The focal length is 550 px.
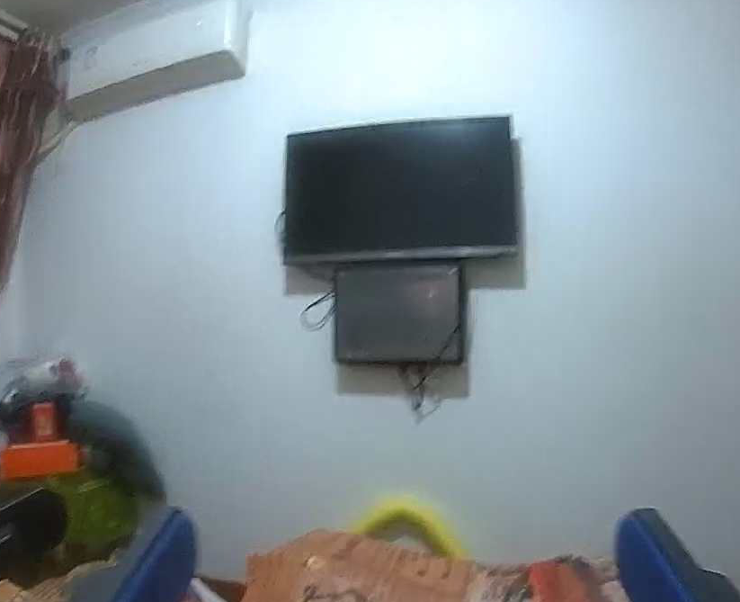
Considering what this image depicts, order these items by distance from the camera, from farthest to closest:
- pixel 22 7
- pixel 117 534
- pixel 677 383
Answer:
pixel 22 7
pixel 117 534
pixel 677 383

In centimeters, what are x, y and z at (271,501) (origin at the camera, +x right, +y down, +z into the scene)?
(-33.1, 65.6, 173.9)

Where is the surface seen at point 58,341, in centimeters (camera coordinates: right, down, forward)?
(-127.8, 13.2, 202.7)

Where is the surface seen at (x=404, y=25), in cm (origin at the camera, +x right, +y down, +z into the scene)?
(10.6, -96.0, 176.4)

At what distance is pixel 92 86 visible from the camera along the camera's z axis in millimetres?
1977

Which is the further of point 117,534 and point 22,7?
point 22,7

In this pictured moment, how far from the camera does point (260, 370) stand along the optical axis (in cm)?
178.6

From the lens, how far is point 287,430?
1745 mm

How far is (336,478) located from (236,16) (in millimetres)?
1677

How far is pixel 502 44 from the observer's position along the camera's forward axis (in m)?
1.67

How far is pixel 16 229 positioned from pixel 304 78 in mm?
1400

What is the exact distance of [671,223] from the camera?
149.3 cm

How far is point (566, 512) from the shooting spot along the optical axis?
1507mm

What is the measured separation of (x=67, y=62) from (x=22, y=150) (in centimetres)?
47.9

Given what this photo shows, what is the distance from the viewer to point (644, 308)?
149.7cm

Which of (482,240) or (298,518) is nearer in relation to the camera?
(482,240)

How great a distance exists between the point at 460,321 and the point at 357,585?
87.6 centimetres

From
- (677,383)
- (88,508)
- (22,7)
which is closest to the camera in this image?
(677,383)

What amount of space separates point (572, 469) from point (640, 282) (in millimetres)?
593

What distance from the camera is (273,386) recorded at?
5.806 feet

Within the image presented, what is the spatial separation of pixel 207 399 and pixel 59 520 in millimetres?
1621

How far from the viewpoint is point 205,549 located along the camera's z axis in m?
1.79

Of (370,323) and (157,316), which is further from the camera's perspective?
(157,316)
